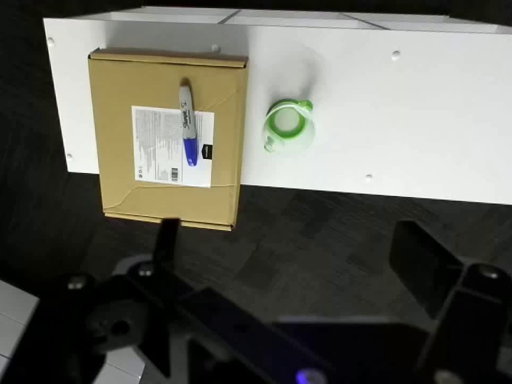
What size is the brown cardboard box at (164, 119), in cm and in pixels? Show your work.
True size ≈ 30.2 cm
Edges: (158, 221), (168, 53)
Size in pixels = sqrt((168 - 158)^2 + (221 - 53)^2) = 168 px
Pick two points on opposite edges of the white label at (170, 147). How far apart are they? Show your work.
True size ≈ 13.5 cm
Edges: (168, 183), (174, 108)
Size in pixels = sqrt((174 - 168)^2 + (183 - 108)^2) = 75 px
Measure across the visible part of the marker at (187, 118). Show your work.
True size ≈ 14.5 cm
Edges: (183, 79), (193, 166)
Size in pixels = sqrt((193 - 183)^2 + (166 - 79)^2) = 88 px
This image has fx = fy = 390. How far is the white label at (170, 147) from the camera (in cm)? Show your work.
Depth = focal length * true size / size in pixels = 390 * 13.5 / 75 = 70.2 cm
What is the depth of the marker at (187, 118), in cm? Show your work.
Depth = focal length * true size / size in pixels = 390 * 14.5 / 88 = 64.3 cm
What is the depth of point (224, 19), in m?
0.729
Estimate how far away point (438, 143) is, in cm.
71.1
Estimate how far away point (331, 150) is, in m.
0.736
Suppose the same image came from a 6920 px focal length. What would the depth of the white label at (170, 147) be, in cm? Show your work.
Depth = focal length * true size / size in pixels = 6920 * 13.5 / 75 = 1245.6 cm
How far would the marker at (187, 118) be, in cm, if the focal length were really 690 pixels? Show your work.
Depth = focal length * true size / size in pixels = 690 * 14.5 / 88 = 113.7 cm
